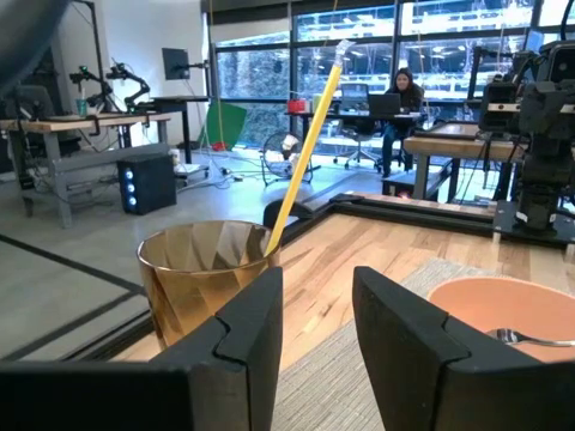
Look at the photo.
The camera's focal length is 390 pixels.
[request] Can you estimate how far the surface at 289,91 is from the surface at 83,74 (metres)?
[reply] roughly 2.56 meters
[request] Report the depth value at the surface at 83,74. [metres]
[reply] roughly 3.69 meters
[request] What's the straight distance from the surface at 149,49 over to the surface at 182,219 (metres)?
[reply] roughly 2.53 meters
